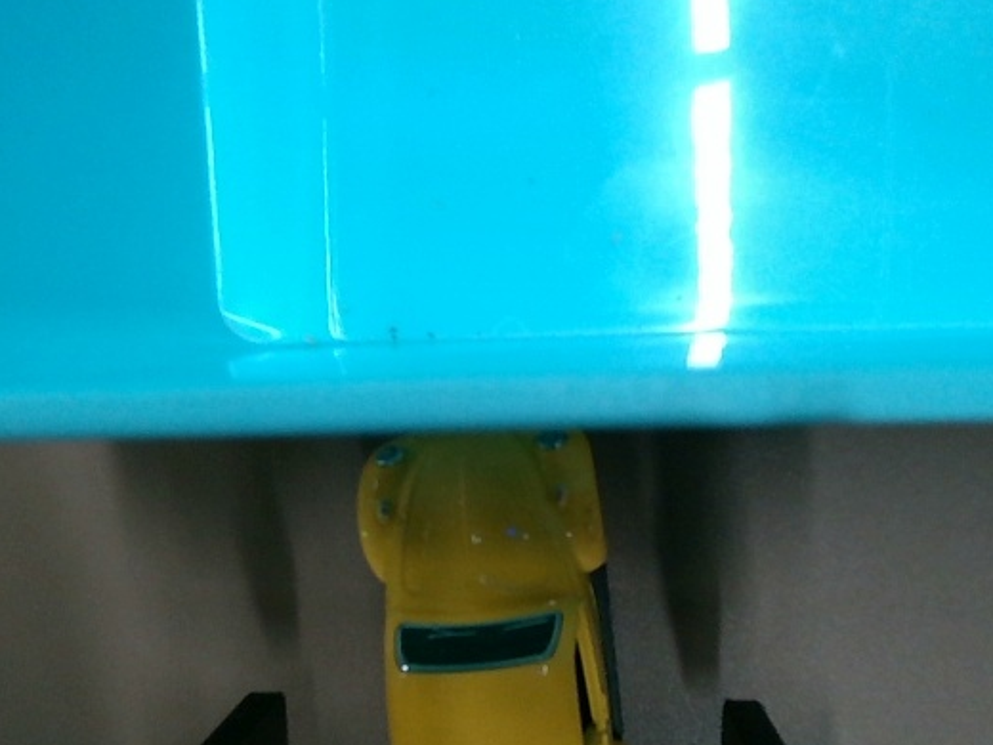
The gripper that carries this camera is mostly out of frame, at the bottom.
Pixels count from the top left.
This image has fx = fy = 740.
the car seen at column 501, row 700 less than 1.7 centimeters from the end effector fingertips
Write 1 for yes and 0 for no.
0
